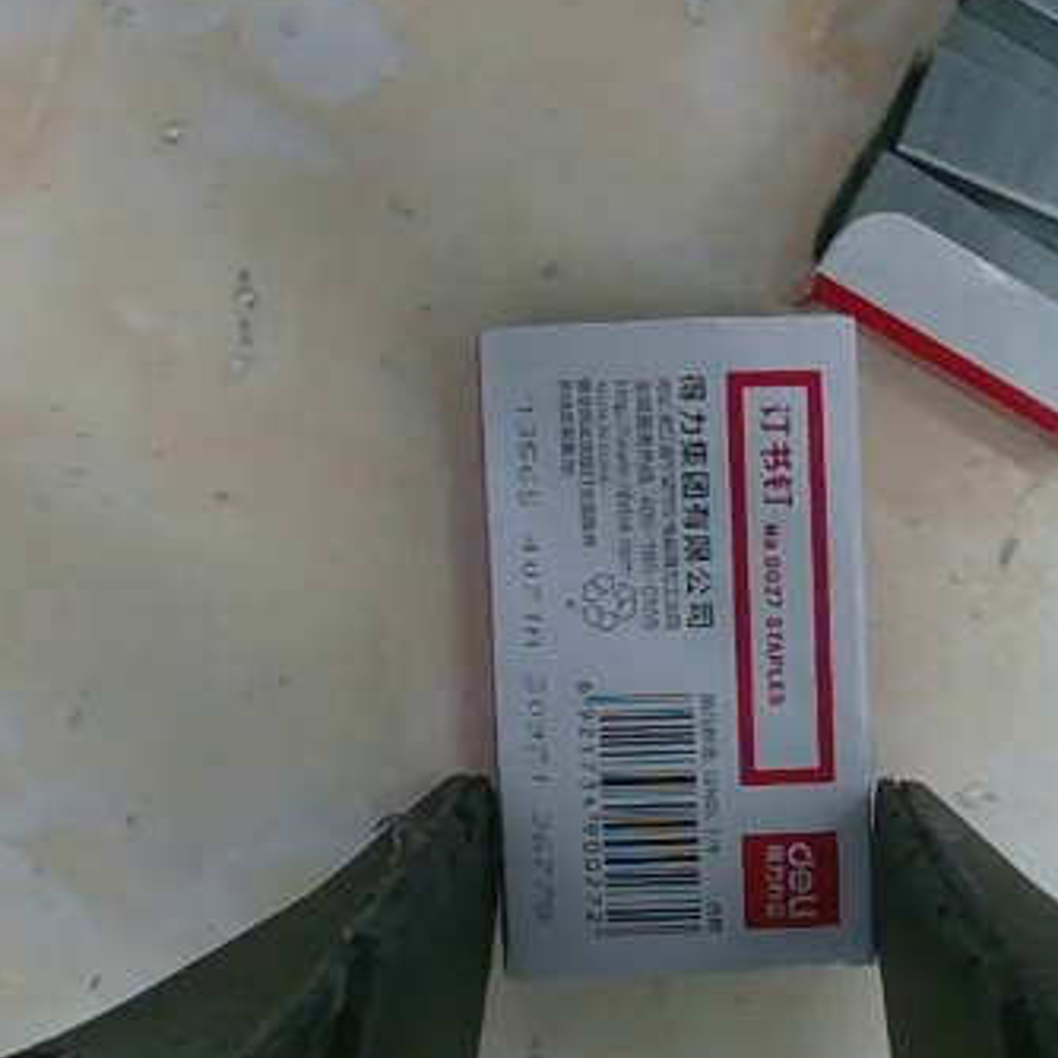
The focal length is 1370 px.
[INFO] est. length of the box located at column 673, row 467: 0.067 m.
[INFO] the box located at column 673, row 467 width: 0.038 m.
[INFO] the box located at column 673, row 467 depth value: 0.141 m.
